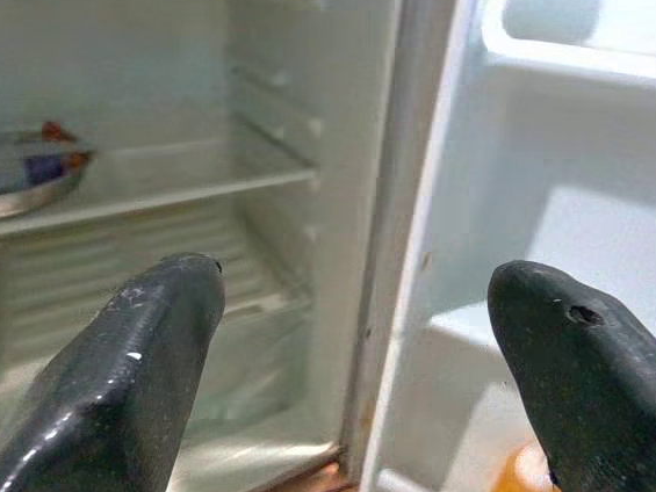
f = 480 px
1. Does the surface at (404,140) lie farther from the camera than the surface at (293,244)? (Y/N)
N
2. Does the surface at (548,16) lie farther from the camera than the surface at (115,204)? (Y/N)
N
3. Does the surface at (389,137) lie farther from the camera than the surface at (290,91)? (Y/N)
N
